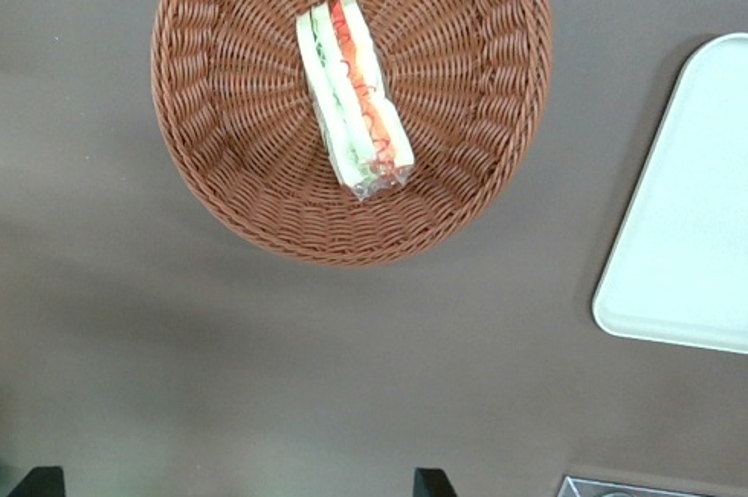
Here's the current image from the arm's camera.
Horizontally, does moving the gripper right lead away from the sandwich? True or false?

False

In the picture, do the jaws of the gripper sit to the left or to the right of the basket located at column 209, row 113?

Right

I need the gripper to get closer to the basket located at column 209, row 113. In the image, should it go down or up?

Up

